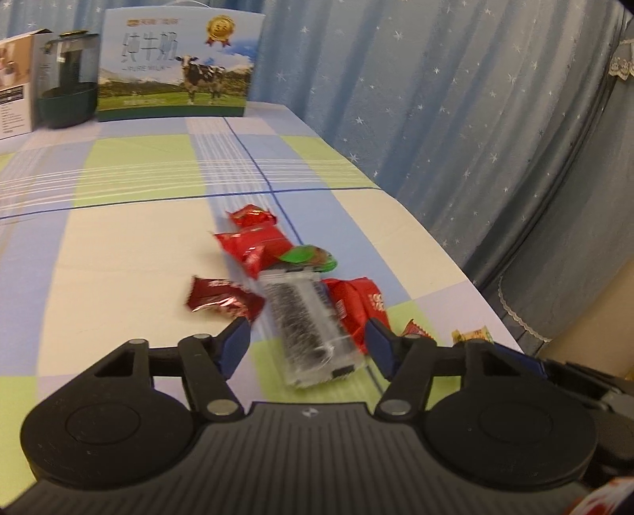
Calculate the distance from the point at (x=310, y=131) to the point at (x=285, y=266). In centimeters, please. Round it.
38

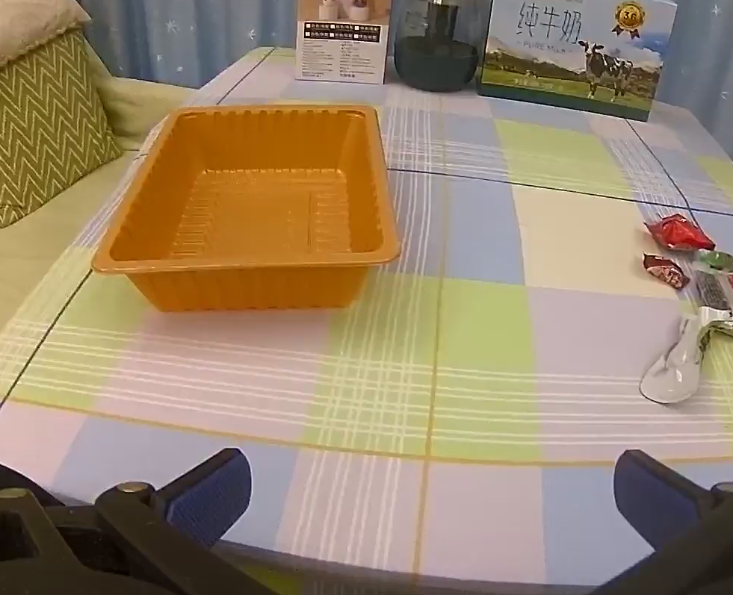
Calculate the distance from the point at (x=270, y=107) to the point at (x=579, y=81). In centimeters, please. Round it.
47

